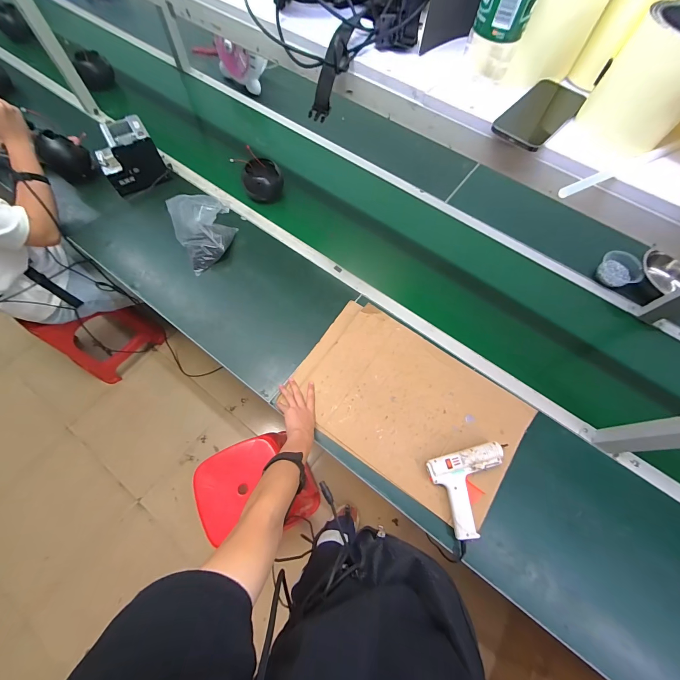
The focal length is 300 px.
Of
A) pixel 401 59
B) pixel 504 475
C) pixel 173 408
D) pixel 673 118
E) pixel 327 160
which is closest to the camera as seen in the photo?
pixel 673 118

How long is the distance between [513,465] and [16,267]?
4.937 feet

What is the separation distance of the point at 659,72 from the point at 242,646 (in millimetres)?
675

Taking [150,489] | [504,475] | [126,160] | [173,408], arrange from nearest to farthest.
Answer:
[504,475], [126,160], [150,489], [173,408]

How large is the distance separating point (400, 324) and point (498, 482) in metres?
0.431

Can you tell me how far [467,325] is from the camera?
1063 millimetres

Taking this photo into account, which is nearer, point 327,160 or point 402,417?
point 402,417

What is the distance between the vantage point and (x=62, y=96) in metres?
1.213

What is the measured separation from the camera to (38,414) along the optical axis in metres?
1.457

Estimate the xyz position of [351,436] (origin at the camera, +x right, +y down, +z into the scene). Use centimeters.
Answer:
(2.6, 22.8, 70.9)

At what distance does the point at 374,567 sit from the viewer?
454 millimetres

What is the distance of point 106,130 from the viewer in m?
0.909

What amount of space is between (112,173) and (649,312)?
1.660m

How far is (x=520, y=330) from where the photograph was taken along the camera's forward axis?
0.937m

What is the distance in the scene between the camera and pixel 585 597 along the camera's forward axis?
614mm

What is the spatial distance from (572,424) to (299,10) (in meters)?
1.047

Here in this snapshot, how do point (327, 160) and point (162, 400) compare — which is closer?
point (327, 160)

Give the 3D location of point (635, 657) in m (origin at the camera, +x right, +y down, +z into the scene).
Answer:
(0.570, 0.613, 0.581)

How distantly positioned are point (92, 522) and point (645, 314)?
2.125 m

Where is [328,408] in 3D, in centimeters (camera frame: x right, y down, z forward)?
(-2.8, 16.8, 73.3)

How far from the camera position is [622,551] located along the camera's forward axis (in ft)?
2.142

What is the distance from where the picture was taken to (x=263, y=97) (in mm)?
1250
